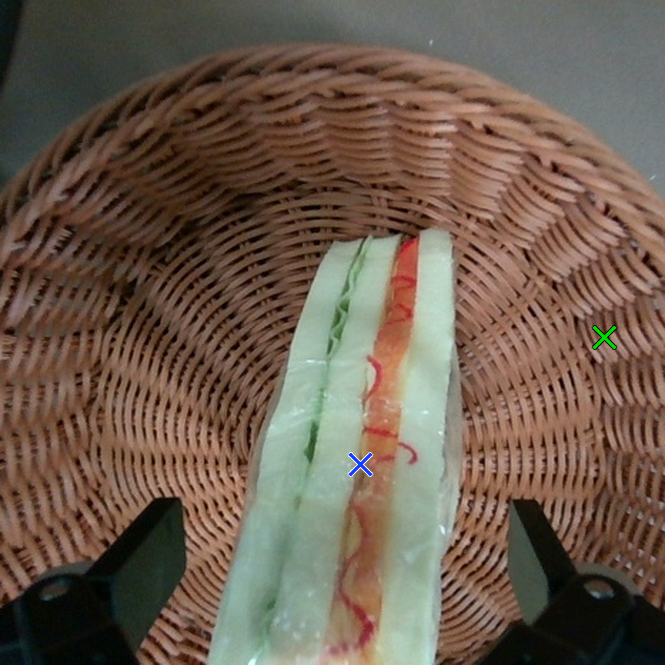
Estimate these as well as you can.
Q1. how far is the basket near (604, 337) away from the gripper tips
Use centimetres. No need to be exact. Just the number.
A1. 11

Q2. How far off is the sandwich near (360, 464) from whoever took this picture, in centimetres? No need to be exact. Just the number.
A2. 14

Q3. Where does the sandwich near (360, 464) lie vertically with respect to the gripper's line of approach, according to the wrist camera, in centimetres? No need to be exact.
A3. 2 up

